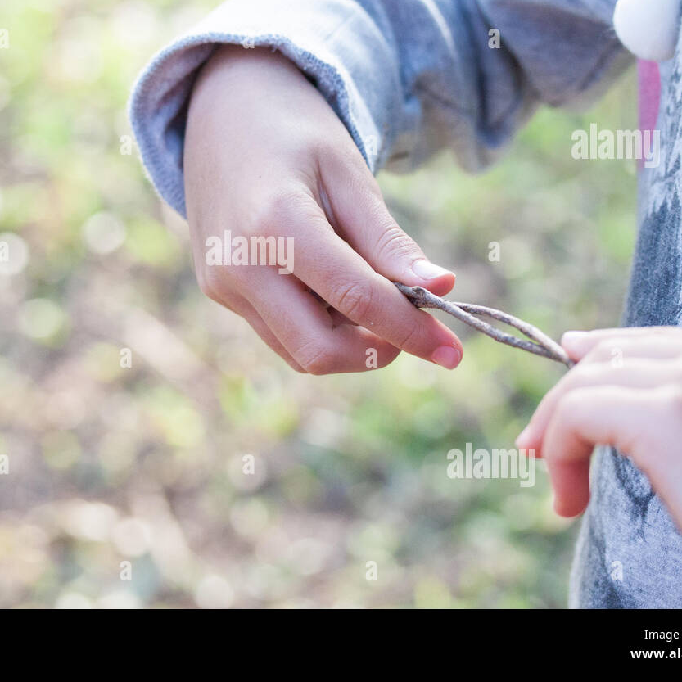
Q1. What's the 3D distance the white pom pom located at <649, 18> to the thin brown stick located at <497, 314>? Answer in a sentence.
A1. The real-world distance between the white pom pom located at <649, 18> and the thin brown stick located at <497, 314> is approximately 112 mm.

